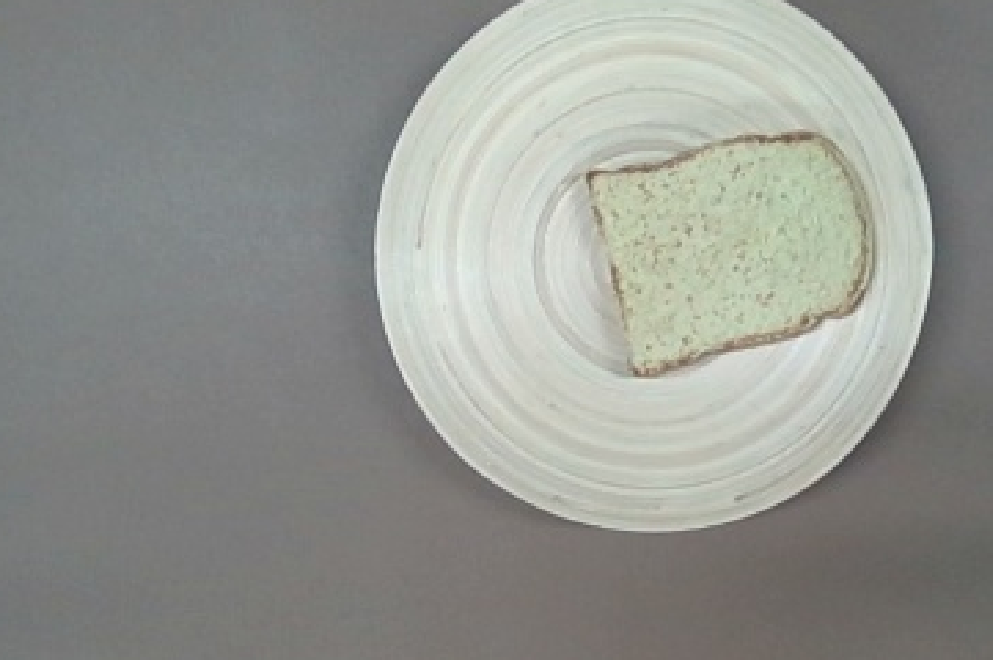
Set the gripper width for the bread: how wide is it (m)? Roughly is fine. 0.14
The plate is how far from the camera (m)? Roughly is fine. 0.58
